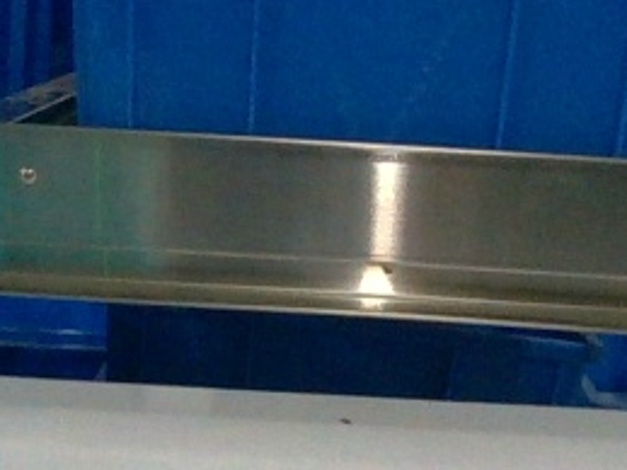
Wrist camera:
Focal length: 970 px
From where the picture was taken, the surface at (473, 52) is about 54.8 centimetres away.
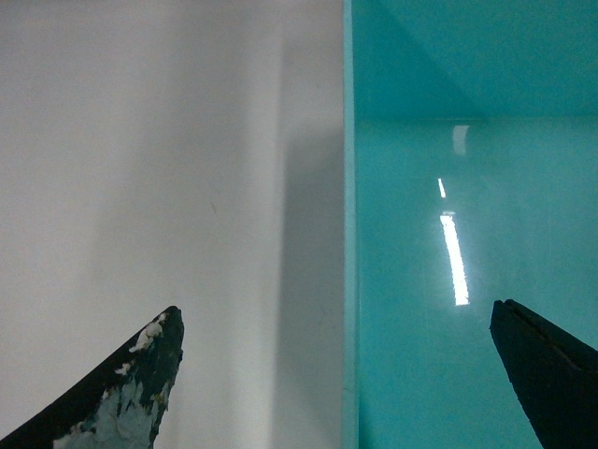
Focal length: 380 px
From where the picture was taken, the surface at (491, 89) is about 21.6 centimetres away.
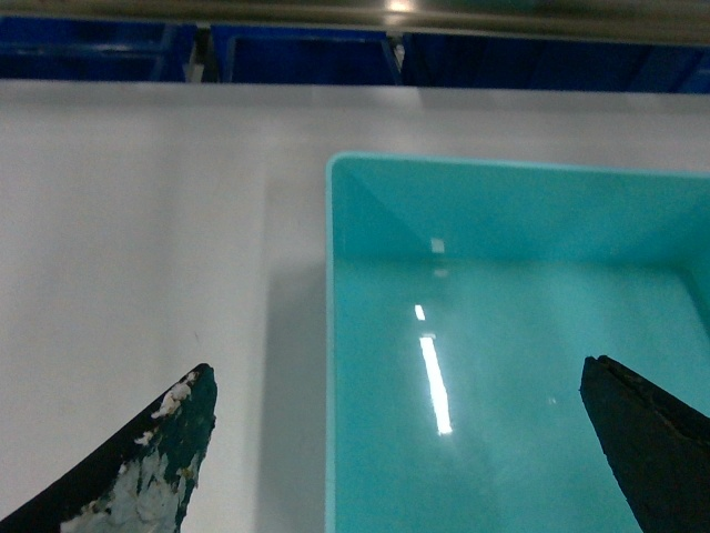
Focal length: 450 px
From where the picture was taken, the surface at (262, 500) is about 25.1 centimetres away.
